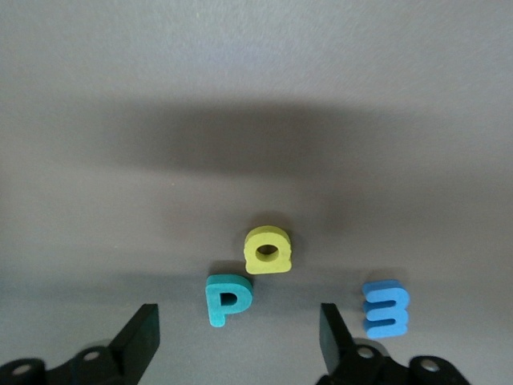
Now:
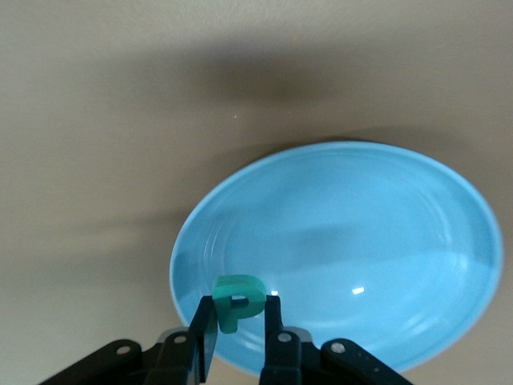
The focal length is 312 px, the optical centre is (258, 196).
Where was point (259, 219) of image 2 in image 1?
out of view
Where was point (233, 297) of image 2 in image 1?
moved
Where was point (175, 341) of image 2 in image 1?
on the gripper
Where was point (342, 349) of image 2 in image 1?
on the gripper
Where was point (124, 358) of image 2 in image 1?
on the gripper
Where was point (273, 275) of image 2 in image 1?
out of view
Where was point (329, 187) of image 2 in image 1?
out of view
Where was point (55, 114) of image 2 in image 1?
out of view
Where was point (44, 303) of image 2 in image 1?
out of view
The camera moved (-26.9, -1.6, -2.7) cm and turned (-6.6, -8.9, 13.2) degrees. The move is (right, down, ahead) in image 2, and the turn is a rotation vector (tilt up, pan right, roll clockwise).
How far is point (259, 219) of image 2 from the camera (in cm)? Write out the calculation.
Match in image 1: out of view, so can't triangulate
Depth ~ 18.7 cm
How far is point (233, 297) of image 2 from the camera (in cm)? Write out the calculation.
Match in image 1: it moved, so can't triangulate
Depth ~ 15.4 cm
